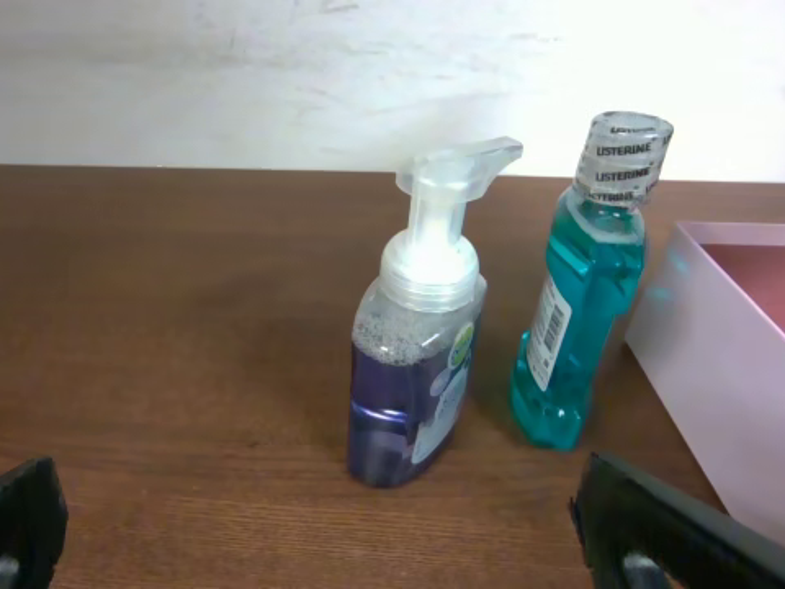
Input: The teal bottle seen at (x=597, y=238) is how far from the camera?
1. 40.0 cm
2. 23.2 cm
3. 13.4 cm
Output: 2. 23.2 cm
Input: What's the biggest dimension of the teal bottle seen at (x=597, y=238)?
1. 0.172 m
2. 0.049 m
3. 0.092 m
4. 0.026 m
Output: 1. 0.172 m
